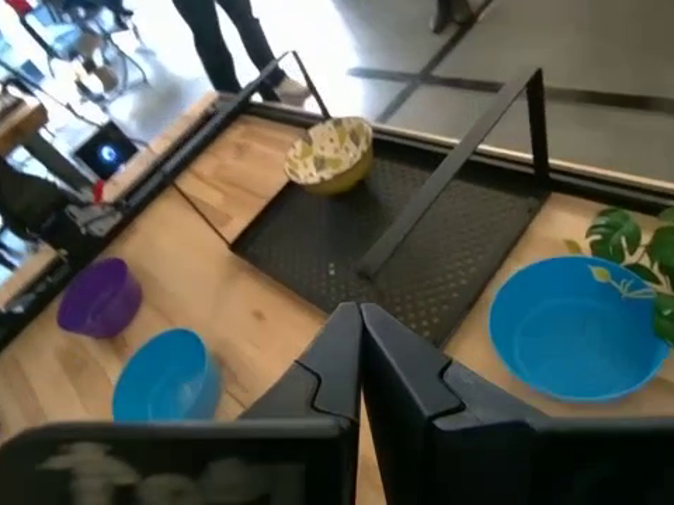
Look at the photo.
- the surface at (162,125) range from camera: 3.20 meters.
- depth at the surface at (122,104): 3.81 meters.
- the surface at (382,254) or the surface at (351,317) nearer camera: The surface at (351,317).
